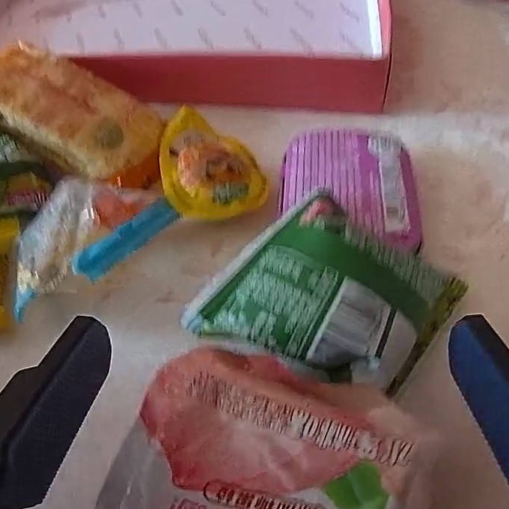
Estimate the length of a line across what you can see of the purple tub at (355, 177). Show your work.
Physical size ≈ 5.0 cm
Edges: (284, 157), (419, 200)
Size in the image = √((419 − 284)² + (200 − 157)²) = 142 px
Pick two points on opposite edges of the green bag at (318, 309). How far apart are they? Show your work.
Physical size ≈ 4.1 cm
Edges: (285, 360), (371, 231)
Size in the image = √((371 − 285)² + (360 − 231)²) = 155 px
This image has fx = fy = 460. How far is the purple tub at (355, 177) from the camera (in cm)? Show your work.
Distance = focal length × physical size ÷ size in the image = 460 × 5.0 ÷ 142 = 16.2 cm
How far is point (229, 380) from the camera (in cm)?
10.1
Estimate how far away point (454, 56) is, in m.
0.235
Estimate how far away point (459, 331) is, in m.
0.101
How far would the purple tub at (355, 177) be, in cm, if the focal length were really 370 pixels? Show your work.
Distance = focal length × physical size ÷ size in the image = 370 × 5.0 ÷ 142 = 13.0 cm
